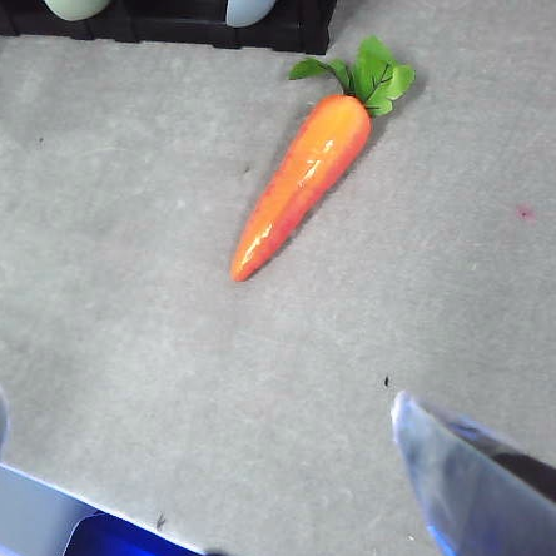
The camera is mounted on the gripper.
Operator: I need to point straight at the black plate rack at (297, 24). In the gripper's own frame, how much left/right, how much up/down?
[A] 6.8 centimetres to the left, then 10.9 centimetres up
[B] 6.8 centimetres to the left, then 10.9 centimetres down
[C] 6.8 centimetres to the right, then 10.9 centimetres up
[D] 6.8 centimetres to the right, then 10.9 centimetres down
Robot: [C]
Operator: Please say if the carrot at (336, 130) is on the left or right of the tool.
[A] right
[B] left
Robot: [A]
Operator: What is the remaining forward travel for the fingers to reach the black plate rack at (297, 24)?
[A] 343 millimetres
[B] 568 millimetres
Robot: [A]
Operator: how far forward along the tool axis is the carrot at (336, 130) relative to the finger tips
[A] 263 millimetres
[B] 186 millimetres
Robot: [A]
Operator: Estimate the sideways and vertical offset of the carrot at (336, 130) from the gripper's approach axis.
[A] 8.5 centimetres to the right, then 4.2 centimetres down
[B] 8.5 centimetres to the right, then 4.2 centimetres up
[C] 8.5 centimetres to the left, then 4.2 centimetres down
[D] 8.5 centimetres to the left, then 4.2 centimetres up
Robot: [B]
